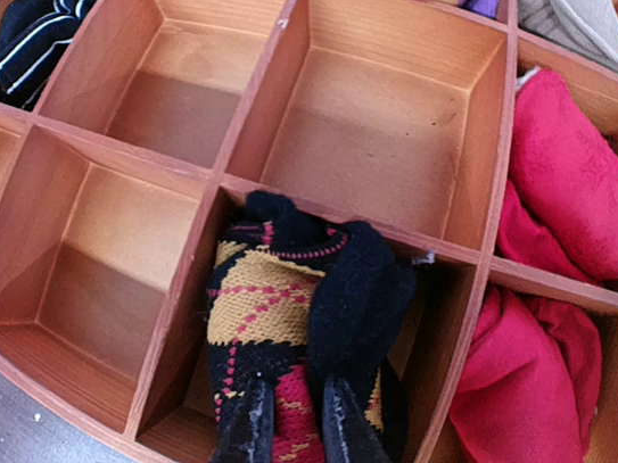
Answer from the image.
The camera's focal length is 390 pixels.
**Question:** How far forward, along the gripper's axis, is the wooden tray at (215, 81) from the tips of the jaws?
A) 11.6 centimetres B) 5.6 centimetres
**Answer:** A) 11.6 centimetres

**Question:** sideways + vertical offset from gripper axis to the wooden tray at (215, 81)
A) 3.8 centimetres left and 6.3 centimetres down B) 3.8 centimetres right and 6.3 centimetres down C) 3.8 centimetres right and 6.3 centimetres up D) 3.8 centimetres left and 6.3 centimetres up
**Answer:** D) 3.8 centimetres left and 6.3 centimetres up

